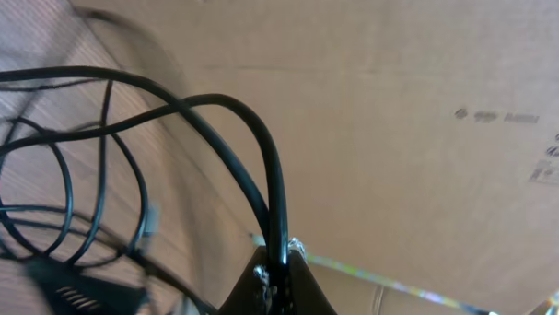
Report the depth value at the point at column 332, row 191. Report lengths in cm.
57.3 cm
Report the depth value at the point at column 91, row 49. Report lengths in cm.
46.3 cm
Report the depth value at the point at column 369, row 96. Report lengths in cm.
36.8 cm
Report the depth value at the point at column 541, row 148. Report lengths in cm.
33.3 cm
